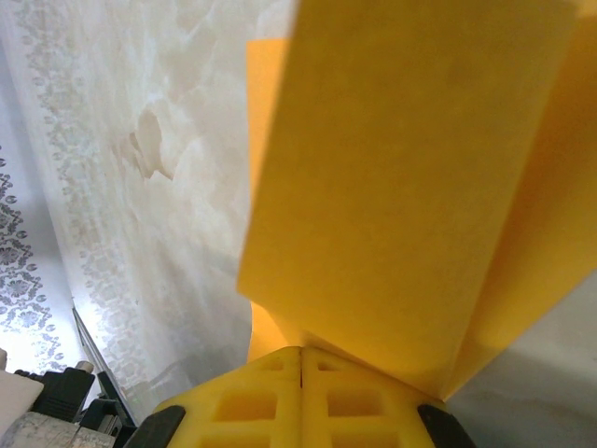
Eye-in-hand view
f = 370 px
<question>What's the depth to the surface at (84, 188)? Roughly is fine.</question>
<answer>Looking through the camera, the surface at (84, 188) is about 286 millimeters away.</answer>
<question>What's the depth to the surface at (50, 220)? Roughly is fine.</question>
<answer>Looking through the camera, the surface at (50, 220) is about 616 millimeters away.</answer>
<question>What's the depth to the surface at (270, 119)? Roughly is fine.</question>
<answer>Looking through the camera, the surface at (270, 119) is about 79 millimeters away.</answer>
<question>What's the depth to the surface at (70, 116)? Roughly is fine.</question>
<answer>Looking through the camera, the surface at (70, 116) is about 263 millimeters away.</answer>
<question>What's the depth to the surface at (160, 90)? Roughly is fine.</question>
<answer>Looking through the camera, the surface at (160, 90) is about 127 millimeters away.</answer>
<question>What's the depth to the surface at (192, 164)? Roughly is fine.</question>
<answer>Looking through the camera, the surface at (192, 164) is about 122 millimeters away.</answer>
